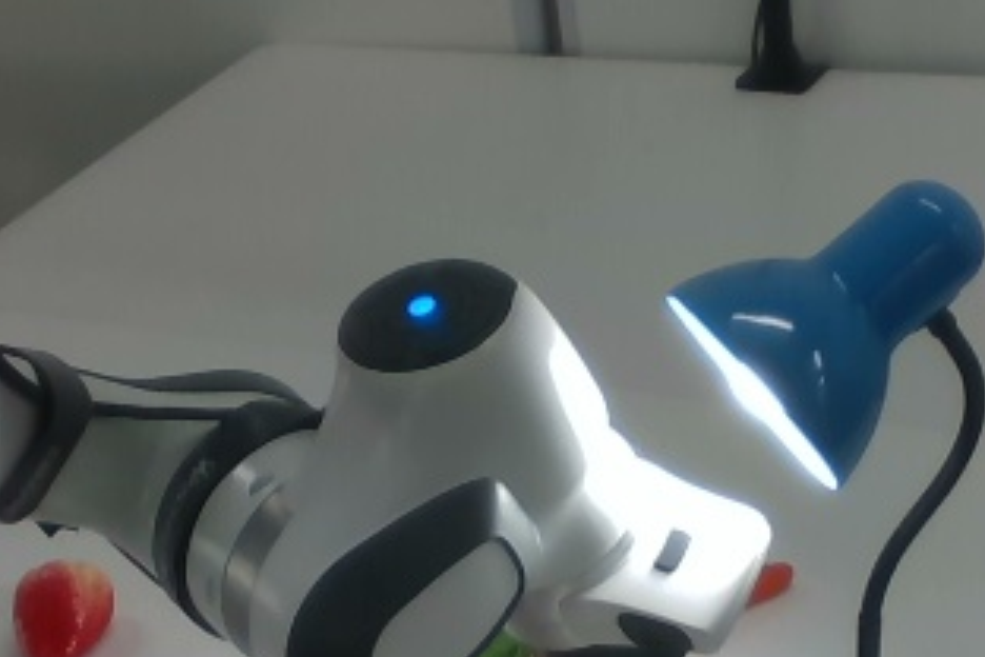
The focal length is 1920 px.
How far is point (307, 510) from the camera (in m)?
0.720
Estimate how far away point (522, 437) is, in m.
0.731
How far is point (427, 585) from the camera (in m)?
0.711
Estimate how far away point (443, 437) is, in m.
0.714
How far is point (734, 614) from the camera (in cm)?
79.2
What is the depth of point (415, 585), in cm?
71.0
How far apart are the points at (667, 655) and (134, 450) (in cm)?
25.6
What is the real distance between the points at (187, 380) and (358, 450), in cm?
11.9
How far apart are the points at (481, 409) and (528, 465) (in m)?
0.037
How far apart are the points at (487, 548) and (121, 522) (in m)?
0.157
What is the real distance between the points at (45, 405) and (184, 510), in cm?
7.3
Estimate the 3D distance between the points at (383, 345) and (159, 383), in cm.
12.3
